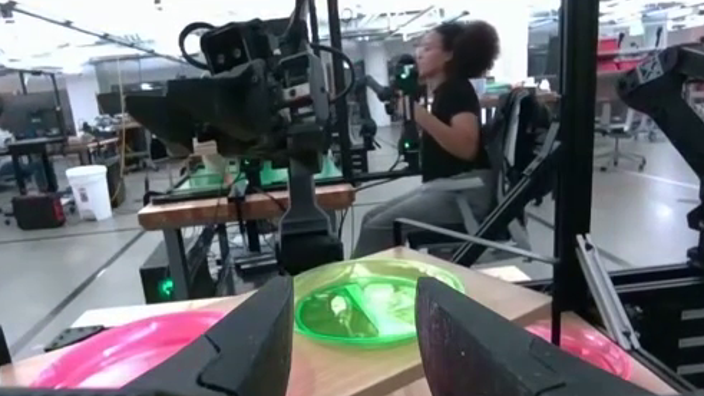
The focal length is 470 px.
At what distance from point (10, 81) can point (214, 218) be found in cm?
491.2

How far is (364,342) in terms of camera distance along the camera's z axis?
1.067 ft

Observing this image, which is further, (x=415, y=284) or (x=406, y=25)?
(x=406, y=25)

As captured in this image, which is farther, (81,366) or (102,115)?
(102,115)

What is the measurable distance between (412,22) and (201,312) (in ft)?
16.527

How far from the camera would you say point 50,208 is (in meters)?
4.593

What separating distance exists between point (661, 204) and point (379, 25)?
305.3 cm

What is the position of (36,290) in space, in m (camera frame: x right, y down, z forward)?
(-2.229, 0.652, 3.076)

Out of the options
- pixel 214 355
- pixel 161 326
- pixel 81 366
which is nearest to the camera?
pixel 214 355

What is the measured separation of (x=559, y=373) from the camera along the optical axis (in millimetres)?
63

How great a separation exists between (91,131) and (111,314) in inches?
204.41

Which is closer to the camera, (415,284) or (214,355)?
(214,355)

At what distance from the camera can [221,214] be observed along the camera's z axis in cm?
160.4

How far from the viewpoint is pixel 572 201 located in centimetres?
63.8

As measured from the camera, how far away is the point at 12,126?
490.2 centimetres

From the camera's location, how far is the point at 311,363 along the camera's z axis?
31.3 centimetres

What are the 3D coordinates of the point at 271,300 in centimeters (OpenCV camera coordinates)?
(-1.6, 2.0, 8.8)

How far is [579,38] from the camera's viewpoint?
0.596 metres

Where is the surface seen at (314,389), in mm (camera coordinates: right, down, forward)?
(-24, 120, 285)

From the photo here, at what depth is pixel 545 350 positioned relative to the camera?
71 mm

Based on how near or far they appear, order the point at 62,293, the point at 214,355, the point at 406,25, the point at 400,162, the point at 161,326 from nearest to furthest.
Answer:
1. the point at 214,355
2. the point at 161,326
3. the point at 400,162
4. the point at 62,293
5. the point at 406,25

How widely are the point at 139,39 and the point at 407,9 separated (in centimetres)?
286.3

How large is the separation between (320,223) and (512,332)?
1.751 ft
